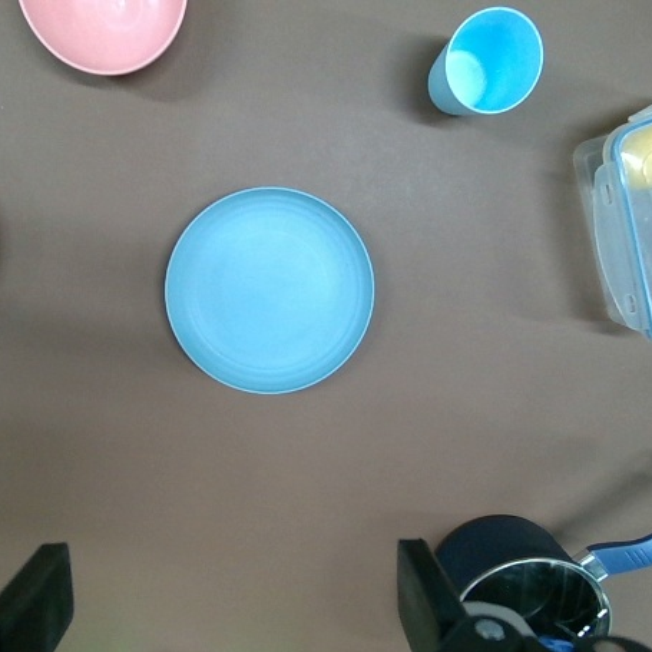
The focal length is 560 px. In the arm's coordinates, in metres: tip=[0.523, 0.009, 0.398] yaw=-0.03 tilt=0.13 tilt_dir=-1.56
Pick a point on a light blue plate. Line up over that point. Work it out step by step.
Light blue plate: at (270, 290)
Where the gripper would land: (255, 306)
Error right in the image ≈ 0.015 m
Error up in the image ≈ 0.016 m
Image right, in the arm's axes = (cos(yaw), sin(yaw)) = (cos(-0.03), sin(-0.03)) = (1.000, -0.030)
Image up, in the arm's axes = (-sin(yaw), cos(yaw)) = (0.030, 1.000)
Move = error right · image right + error up · image up = 0.015 · (1.000, -0.030) + 0.016 · (0.030, 1.000) = (0.015, 0.016) m
Goal = tip + move = (0.523, 0.009) + (0.015, 0.016) = (0.538, 0.025) m
Length of the move = √(0.015² + 0.016²) = 0.022 m
Lined up already (within 0.02 m)? 0.022 ≥ 0.02, so no
